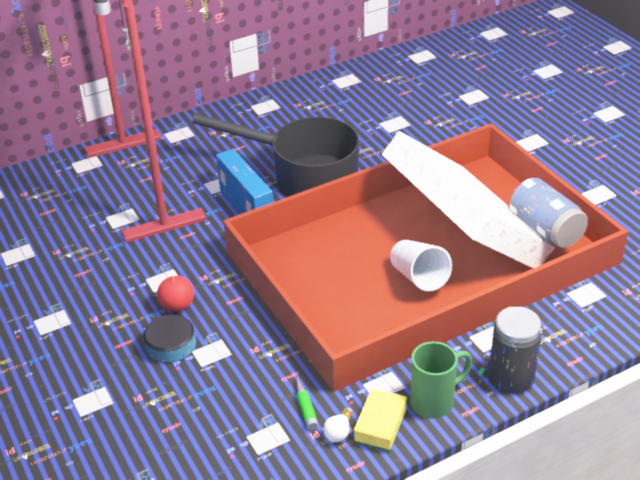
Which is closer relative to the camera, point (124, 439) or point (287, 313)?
point (124, 439)

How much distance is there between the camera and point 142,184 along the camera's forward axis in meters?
2.073

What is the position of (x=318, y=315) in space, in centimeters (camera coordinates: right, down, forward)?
(-0.3, 13.0, 176.6)

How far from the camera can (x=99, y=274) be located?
6.127 feet

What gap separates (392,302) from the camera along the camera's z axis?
5.858 feet

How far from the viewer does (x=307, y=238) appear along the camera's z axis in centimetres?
192.4

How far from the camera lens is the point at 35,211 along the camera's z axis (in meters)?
2.015

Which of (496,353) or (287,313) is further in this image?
(287,313)

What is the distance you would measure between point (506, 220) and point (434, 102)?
0.618 m

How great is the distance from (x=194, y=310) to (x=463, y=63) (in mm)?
985

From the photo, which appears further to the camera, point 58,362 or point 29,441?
point 58,362

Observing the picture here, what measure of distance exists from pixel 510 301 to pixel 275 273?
42.1cm

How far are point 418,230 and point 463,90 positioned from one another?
20.17 inches

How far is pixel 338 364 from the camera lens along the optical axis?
1.601 metres

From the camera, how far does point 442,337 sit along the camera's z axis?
1.701 m

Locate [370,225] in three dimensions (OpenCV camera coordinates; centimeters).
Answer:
(9.6, -2.8, 194.9)

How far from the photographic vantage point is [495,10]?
8.445ft

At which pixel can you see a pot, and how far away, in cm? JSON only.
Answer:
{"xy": [302, 149], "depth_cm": 211.1}

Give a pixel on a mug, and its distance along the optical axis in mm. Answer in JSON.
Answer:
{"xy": [437, 387], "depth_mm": 1542}
